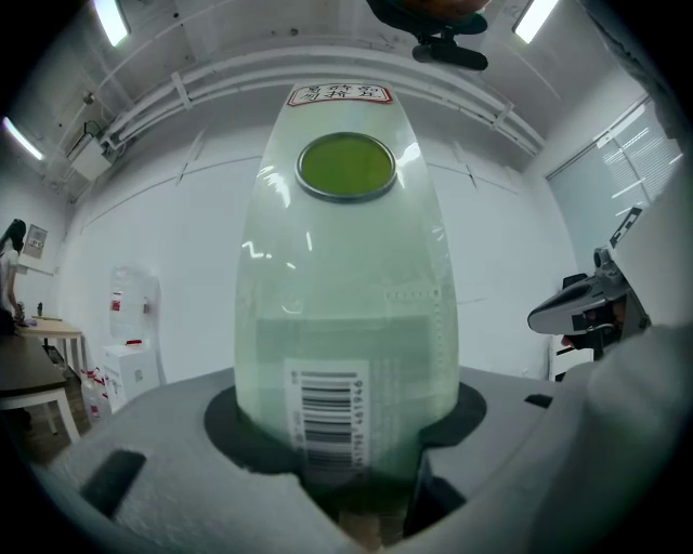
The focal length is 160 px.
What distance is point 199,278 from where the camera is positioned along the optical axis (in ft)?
2.444

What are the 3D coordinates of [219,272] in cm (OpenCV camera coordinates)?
(-70.3, -2.3, 76.6)

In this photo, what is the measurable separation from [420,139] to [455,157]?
14.85 inches

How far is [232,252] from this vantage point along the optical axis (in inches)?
31.26

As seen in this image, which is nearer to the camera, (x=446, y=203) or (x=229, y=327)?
(x=229, y=327)

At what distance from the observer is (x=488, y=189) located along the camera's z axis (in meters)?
1.148

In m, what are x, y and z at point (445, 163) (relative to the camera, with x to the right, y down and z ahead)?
(0.856, -0.981, 1.129)

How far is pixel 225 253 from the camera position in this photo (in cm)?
78.9

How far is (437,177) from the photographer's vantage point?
1.070m

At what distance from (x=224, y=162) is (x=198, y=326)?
1.160 metres

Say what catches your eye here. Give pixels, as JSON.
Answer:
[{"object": "red-bordered label", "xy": [339, 96]}, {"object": "barcode", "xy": [328, 417]}]

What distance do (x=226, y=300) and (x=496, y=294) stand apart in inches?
67.26

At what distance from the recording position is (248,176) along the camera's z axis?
90.1cm

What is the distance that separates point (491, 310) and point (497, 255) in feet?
1.437

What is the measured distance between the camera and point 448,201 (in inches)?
40.50

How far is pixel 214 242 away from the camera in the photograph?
79.3 cm

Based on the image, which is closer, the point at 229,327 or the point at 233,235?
the point at 229,327

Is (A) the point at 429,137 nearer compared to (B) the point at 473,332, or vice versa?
(B) the point at 473,332
